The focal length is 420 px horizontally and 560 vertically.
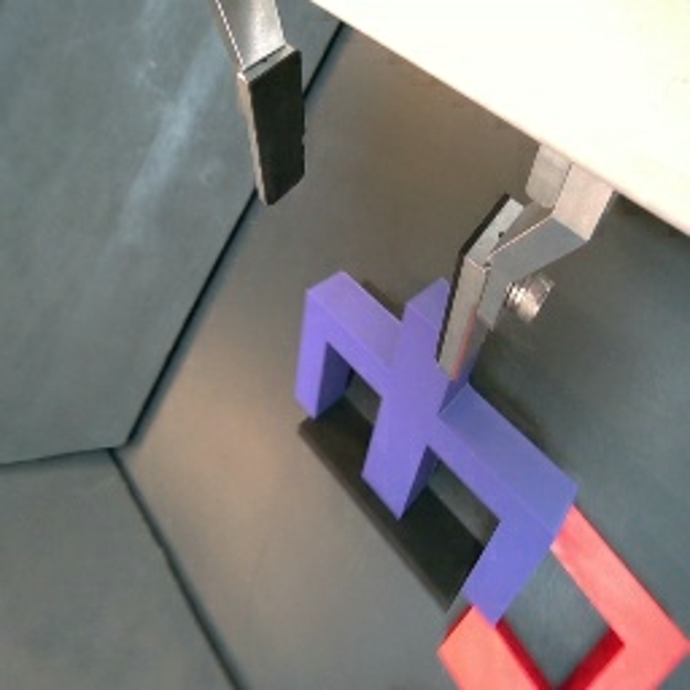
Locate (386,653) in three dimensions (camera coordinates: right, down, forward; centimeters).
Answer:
(3.2, 14.9, 26.8)

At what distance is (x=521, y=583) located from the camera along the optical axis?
0.196 m

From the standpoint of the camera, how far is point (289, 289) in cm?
33.9

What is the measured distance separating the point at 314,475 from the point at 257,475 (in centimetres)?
5.0

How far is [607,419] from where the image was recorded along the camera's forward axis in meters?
0.237

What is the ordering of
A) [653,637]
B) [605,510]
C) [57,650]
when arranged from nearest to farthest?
[653,637]
[605,510]
[57,650]

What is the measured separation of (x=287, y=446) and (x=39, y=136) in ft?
0.870

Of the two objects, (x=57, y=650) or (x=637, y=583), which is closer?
(x=637, y=583)

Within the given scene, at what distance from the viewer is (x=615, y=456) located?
23.3cm

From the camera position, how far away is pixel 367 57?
0.340 meters

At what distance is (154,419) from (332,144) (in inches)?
9.44

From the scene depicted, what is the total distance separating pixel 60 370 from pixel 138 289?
86 millimetres

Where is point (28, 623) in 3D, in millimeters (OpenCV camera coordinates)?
(-227, 154, 306)

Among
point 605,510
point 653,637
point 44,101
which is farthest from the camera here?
point 44,101

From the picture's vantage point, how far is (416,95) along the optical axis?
317mm

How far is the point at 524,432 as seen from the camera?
0.254m

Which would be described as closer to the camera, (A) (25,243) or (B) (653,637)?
(B) (653,637)

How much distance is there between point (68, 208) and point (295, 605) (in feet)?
0.962

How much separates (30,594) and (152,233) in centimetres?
22.9

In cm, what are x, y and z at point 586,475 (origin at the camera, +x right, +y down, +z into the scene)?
(14.2, 5.6, 23.7)

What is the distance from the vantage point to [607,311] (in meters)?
0.244

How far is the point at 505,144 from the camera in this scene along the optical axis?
0.930 feet

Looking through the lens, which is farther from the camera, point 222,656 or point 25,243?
point 25,243
